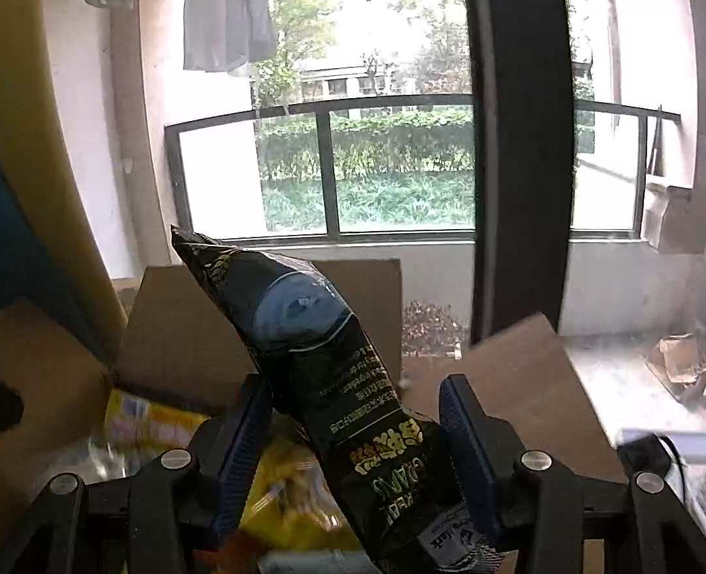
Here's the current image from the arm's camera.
Q1. Depth estimate for the spot at pixel (x=244, y=551), please.
A1. 0.20m

Q2. 2m — is the spot at pixel (x=193, y=18) closer than that to the camera?
A2. yes

Q3. For this image, determine the depth of the spot at pixel (x=632, y=23).
A3. 1.48m

Q4. Estimate the real-world distance between the spot at pixel (x=629, y=399) and the spot at pixel (x=244, y=551).
A4. 1.73m

Q5. What's nearer the camera in this picture, the spot at pixel (x=278, y=236) or the spot at pixel (x=629, y=399)?
A5. the spot at pixel (x=629, y=399)

Q6. How distant is the spot at pixel (x=193, y=18) from the spot at pixel (x=632, y=23)?
A6. 2.23m

